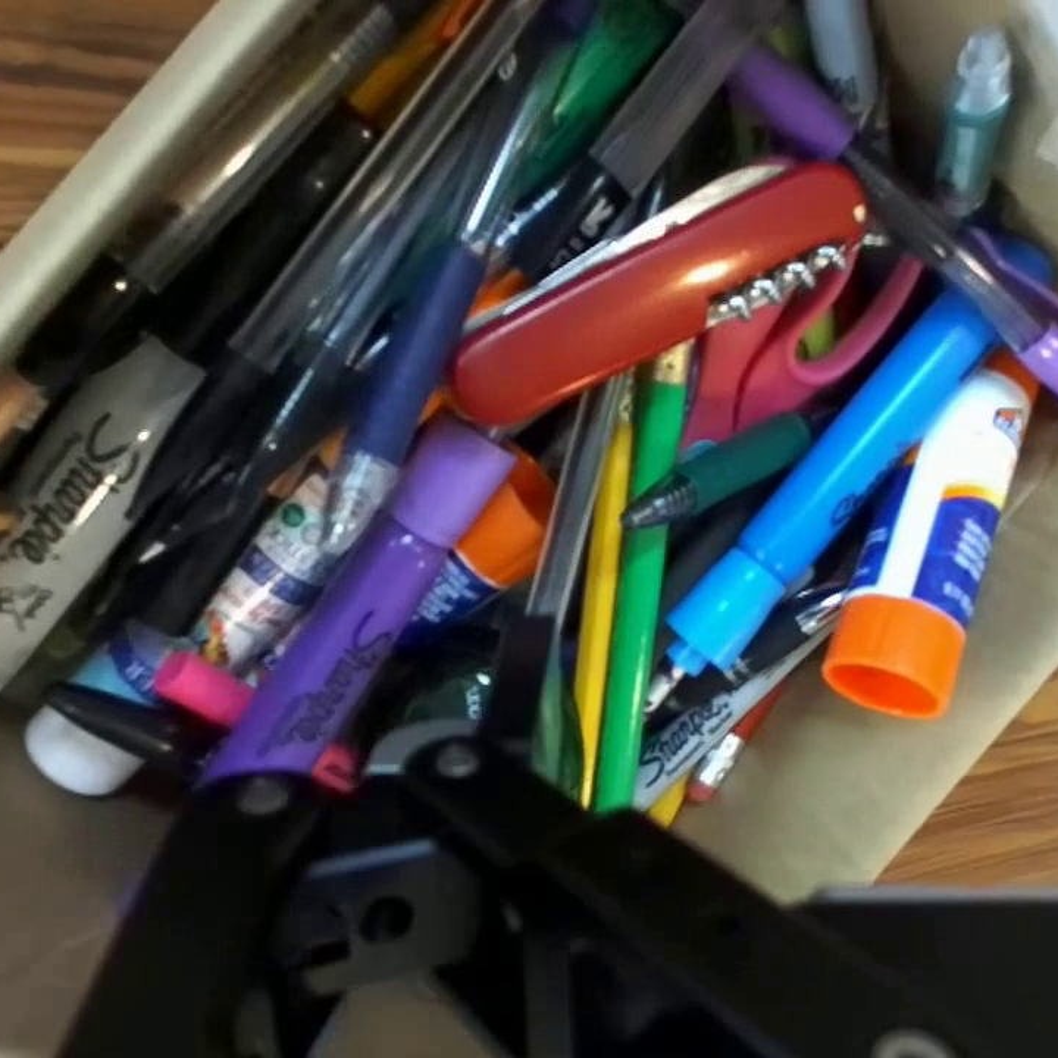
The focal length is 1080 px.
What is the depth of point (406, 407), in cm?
17.7
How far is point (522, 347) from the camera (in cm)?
18.4
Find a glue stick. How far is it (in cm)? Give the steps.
Location: (935, 529)
Edges: (878, 713), (974, 374)
Size in pixels = √((974 - 878)² + (713 - 374)²) = 352 px
Real size ≈ 7.9 cm
Distance from the camera = focal length · real size / size in pixels = 1080 · 7.9 / 352 = 24.2 cm
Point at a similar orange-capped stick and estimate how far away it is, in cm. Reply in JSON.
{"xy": [501, 529], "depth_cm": 21.1}
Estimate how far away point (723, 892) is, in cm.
8.8
